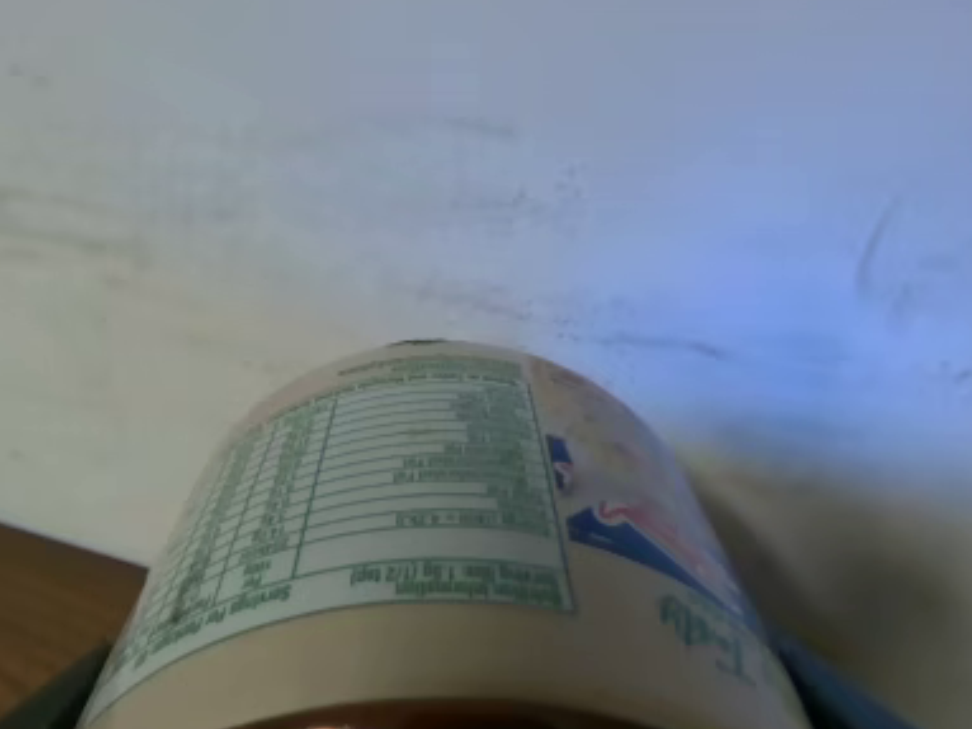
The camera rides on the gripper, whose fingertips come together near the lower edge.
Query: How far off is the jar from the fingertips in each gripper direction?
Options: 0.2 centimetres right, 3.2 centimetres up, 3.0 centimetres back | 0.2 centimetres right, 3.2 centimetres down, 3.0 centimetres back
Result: 0.2 centimetres right, 3.2 centimetres up, 3.0 centimetres back
